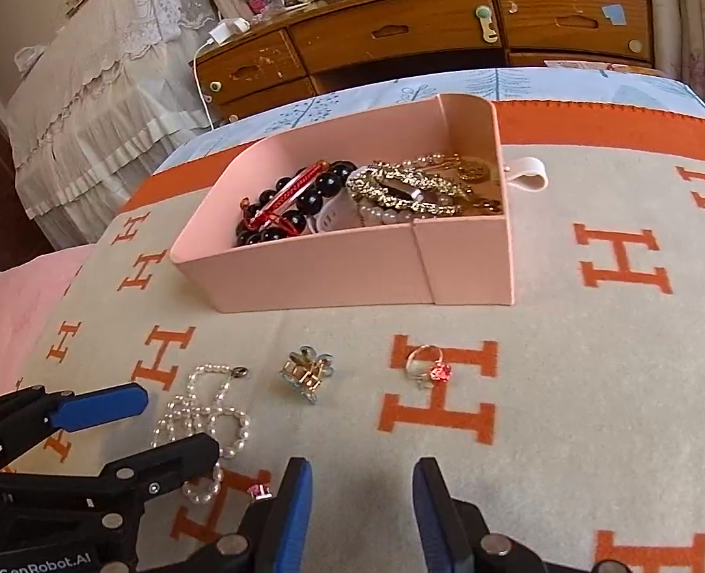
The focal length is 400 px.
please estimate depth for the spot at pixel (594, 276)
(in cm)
It's roughly 16 cm from the lens.

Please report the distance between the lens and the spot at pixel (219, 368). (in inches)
Approximately 8 in.

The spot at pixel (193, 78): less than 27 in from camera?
no

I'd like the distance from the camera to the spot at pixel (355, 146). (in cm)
Depth: 27 cm.

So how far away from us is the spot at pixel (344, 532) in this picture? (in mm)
Close to 125 mm.

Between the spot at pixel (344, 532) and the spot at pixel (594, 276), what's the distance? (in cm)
They're about 16 cm apart.

